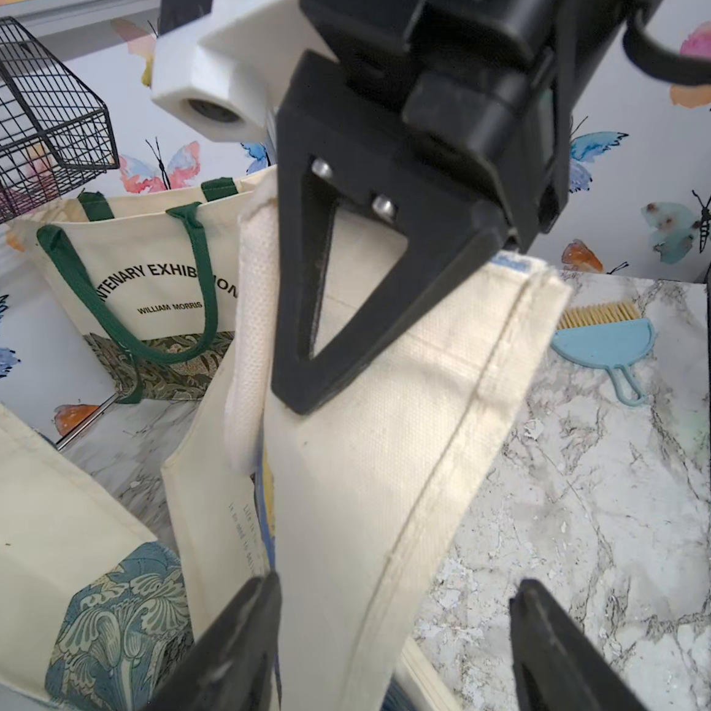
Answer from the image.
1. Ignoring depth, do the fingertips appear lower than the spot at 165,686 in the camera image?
no
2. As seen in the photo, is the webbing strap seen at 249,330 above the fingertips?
yes
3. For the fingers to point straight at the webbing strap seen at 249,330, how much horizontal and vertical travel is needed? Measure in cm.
4.4 left / 3.7 up
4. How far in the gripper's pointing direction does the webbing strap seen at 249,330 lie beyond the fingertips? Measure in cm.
5.8
